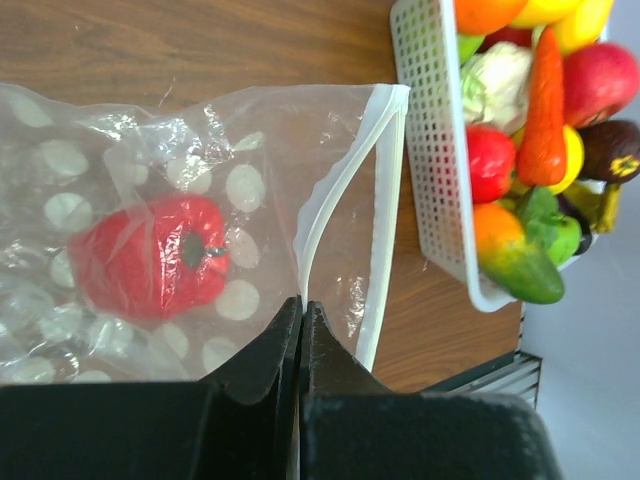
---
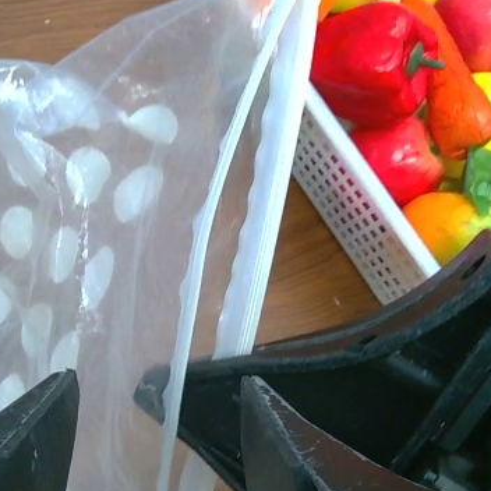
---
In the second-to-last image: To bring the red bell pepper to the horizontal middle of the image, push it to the right.
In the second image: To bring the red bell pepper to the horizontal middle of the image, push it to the left.
